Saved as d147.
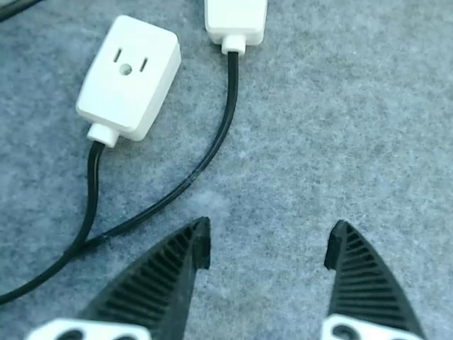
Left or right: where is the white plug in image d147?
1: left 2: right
1
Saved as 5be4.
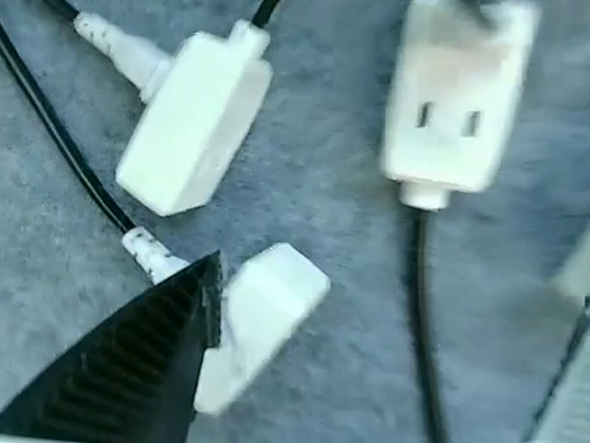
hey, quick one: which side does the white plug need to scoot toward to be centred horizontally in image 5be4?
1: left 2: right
1
